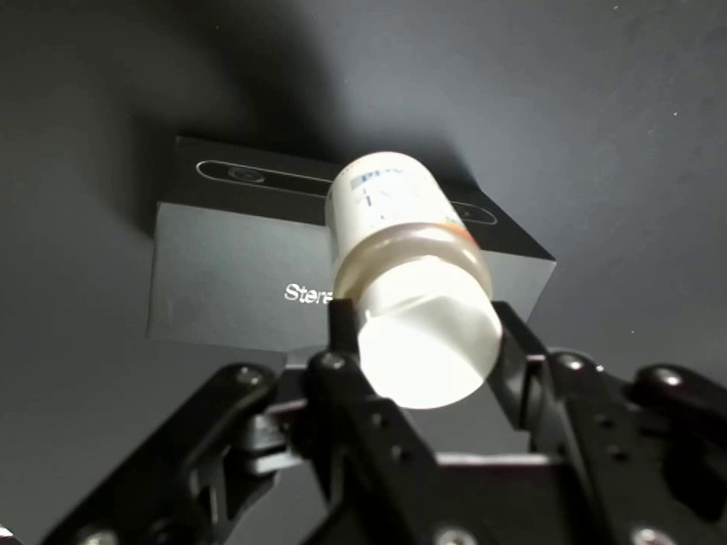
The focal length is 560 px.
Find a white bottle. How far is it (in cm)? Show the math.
Location: (411, 269)
Edge pixels: (353, 300), (481, 252)
Span in the image = √((481 - 353)² + (300 - 252)²) = 137 px
True span ≈ 4.2 cm
Depth = focal length × true span / span in the image = 560 × 4.2 / 137 = 17.2 cm
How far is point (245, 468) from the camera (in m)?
0.117
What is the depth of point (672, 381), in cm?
11.7
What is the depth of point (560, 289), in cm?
43.3
